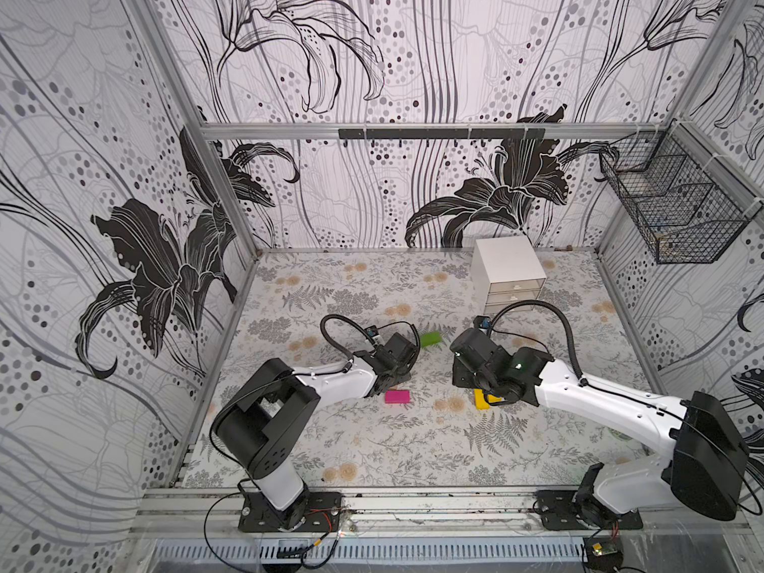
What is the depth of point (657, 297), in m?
1.017
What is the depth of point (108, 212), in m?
0.672
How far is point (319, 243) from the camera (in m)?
1.254
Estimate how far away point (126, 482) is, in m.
0.740
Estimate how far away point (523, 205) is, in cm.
115.3
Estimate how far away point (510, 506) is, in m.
0.763
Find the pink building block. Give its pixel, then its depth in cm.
(396, 396), 90.9 cm
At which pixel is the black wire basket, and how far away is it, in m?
(682, 197), 0.906 m
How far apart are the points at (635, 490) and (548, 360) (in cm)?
23.0
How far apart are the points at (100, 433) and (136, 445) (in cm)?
10.3
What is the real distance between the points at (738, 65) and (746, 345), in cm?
57.9
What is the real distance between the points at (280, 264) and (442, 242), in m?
0.545
